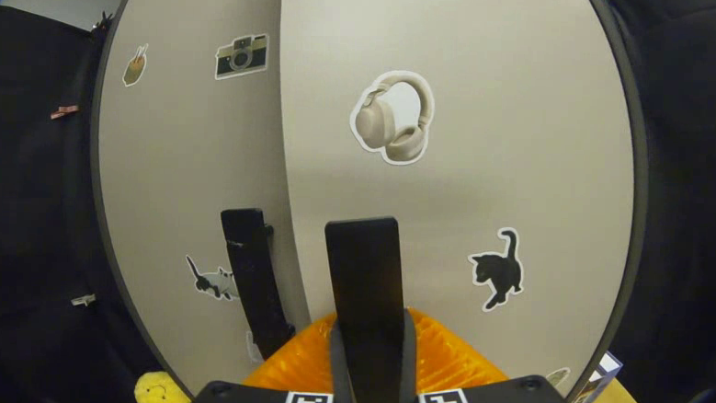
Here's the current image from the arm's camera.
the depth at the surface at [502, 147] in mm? It's roughly 127 millimeters from the lens.
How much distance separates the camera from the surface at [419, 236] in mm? About 139 millimeters from the camera.
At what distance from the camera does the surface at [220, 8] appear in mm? Roughly 191 millimeters from the viewpoint.
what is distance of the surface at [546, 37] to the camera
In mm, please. That's 111 millimeters.
